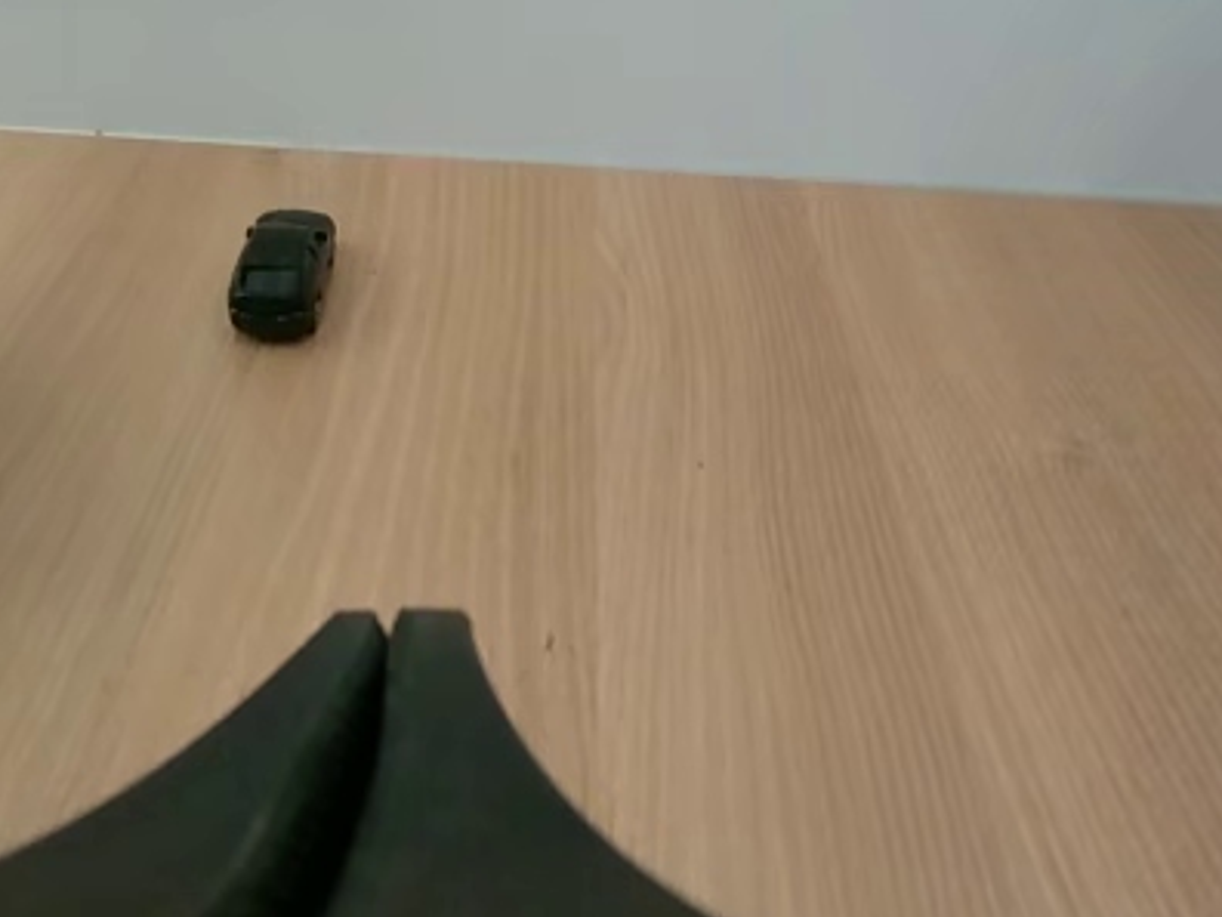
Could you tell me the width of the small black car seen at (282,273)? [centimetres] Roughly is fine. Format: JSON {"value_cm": 3}
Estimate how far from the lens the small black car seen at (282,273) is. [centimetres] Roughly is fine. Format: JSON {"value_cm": 38}
